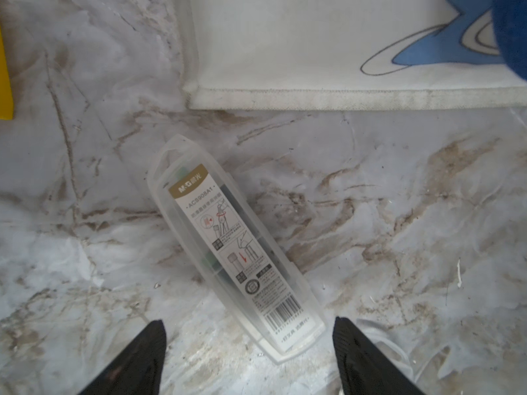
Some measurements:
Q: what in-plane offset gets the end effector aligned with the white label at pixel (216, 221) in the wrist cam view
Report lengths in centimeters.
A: 2.0 left, 2.2 up
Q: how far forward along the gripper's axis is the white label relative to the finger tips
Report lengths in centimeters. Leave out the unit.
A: 4.9
